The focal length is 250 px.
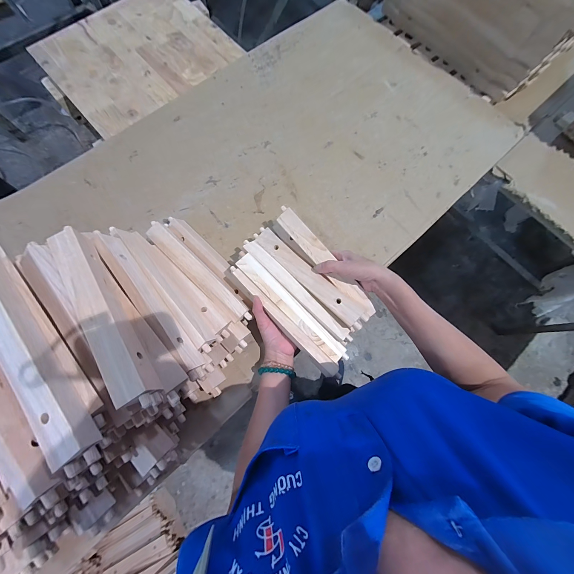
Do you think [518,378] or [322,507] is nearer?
[322,507]

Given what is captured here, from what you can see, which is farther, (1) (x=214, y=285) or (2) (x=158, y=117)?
(2) (x=158, y=117)

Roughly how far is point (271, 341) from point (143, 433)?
229 mm

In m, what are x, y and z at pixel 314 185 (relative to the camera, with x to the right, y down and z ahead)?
(0.062, -0.234, 0.581)

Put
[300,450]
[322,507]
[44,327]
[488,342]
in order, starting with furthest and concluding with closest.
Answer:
[488,342]
[44,327]
[300,450]
[322,507]

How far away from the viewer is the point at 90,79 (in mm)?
676

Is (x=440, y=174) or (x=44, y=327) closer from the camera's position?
(x=44, y=327)

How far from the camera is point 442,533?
0.473ft

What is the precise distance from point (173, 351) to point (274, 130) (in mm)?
560

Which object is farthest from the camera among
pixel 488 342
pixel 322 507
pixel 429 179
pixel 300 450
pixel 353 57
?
pixel 488 342

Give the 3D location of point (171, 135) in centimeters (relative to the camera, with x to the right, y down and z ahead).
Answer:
(-27.6, -36.4, 60.5)

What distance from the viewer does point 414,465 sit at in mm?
189

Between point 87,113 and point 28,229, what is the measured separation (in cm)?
34.3

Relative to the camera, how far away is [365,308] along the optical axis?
452 mm

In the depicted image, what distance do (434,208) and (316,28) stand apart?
1.998 ft

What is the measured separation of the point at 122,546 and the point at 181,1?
188.0cm

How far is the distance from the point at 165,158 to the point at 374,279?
54.3 centimetres

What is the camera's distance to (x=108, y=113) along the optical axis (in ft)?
2.135

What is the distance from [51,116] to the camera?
1.537m

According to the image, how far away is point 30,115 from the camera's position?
152.7cm

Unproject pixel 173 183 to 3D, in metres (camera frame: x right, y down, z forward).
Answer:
(-0.260, -0.237, 0.576)

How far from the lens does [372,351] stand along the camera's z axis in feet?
4.083

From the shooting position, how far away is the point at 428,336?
381mm
